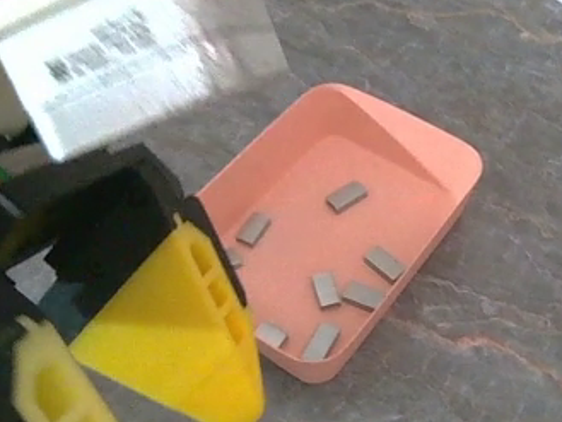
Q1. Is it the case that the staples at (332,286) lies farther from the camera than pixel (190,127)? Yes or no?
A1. no

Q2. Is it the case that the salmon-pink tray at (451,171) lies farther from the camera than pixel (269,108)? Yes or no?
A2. no

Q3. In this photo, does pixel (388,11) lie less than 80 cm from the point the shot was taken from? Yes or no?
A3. yes

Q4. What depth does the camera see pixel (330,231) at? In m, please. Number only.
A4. 0.43

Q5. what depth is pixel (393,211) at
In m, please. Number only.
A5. 0.44

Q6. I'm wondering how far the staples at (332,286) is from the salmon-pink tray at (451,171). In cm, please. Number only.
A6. 11

